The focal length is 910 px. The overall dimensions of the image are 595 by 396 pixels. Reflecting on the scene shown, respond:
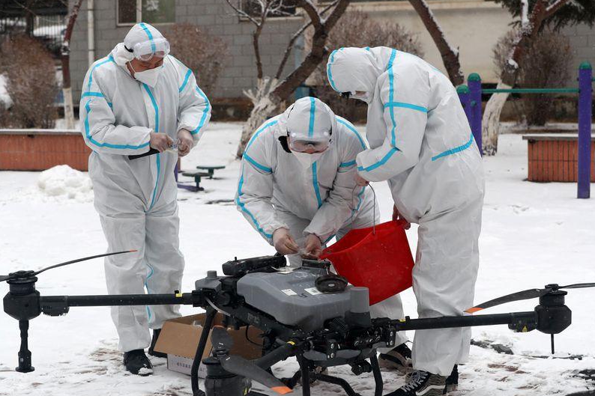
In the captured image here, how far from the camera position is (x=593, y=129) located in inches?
726

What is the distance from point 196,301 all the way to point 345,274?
66 centimetres

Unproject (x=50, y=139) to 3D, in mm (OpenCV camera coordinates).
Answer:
(-3643, -862, 13559)

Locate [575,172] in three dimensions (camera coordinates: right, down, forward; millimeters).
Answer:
(3466, -318, 11262)

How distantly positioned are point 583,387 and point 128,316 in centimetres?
225

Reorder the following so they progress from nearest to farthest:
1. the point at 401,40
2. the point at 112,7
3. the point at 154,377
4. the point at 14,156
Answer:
the point at 154,377 < the point at 14,156 < the point at 401,40 < the point at 112,7

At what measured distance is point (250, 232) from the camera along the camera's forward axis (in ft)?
28.0

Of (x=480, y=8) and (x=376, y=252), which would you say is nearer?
(x=376, y=252)

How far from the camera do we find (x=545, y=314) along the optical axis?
3712mm

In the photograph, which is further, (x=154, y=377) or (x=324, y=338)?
(x=154, y=377)

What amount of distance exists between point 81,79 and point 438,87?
22200 mm

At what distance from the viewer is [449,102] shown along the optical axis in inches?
160

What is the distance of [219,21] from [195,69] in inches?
108

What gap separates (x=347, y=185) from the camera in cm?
439

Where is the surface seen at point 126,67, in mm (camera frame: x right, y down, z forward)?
(-877, -668, 4702)

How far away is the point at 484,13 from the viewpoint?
21546 mm

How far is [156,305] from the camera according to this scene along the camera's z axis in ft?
16.1

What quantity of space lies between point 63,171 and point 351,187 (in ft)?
23.5

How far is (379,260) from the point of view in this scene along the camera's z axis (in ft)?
13.4

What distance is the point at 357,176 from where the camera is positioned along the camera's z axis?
4.27 metres

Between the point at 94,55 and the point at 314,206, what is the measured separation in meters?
21.1

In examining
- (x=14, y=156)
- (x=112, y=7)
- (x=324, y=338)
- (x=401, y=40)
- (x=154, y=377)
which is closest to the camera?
(x=324, y=338)

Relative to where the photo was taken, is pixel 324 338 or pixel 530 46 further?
pixel 530 46
